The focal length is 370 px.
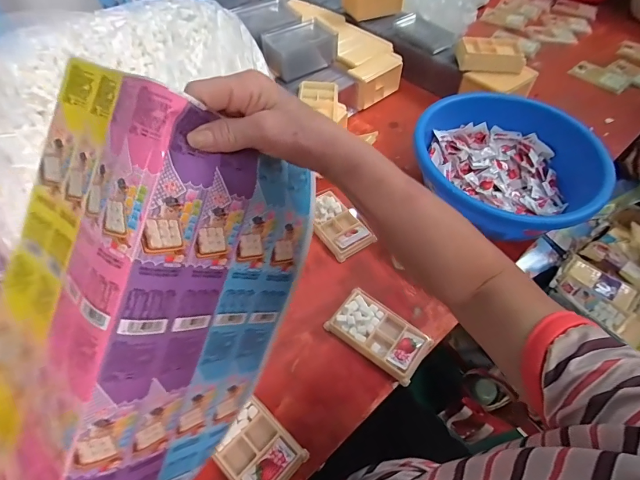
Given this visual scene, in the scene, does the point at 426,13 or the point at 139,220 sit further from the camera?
the point at 426,13

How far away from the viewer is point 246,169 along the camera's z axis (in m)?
0.309

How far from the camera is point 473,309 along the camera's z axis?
13.50 inches

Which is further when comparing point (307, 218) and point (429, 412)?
point (429, 412)

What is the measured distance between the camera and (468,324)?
0.363 meters

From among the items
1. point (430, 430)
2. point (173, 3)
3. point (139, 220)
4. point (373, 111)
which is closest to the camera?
point (139, 220)

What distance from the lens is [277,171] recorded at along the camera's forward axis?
0.344 meters

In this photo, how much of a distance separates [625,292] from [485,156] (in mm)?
395

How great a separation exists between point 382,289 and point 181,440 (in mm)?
343

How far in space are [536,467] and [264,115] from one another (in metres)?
0.297

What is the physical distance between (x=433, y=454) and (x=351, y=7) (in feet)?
3.248

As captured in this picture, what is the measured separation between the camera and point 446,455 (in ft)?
1.888

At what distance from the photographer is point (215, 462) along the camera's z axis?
0.446 m

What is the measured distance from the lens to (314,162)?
0.295 m

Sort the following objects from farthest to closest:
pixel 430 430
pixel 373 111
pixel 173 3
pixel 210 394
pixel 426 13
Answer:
1. pixel 426 13
2. pixel 373 111
3. pixel 173 3
4. pixel 430 430
5. pixel 210 394

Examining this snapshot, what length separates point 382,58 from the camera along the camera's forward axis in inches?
33.76

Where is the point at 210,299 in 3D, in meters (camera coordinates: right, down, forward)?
(-0.092, 0.050, 0.320)

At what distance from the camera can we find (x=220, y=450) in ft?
1.468

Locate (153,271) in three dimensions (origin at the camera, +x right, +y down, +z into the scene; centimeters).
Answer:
(-11.7, 2.2, 27.1)

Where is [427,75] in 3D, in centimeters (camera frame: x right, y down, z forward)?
(25.5, -38.9, 87.3)

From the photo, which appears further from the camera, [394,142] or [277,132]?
[394,142]

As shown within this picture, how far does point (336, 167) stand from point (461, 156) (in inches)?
19.50

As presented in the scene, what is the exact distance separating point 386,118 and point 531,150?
0.308 meters
